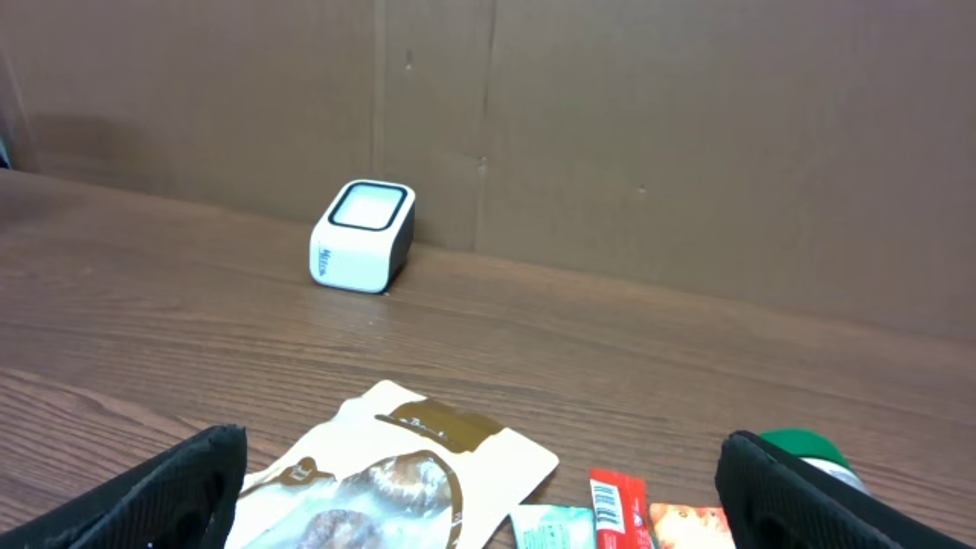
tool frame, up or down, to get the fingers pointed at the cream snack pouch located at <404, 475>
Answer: down
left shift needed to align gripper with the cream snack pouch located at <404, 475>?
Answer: yep
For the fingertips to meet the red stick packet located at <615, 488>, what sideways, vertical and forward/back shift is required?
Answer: right: 7.3cm, then down: 15.6cm, then forward: 13.1cm
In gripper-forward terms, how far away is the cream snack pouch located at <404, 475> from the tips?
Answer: 13.7cm
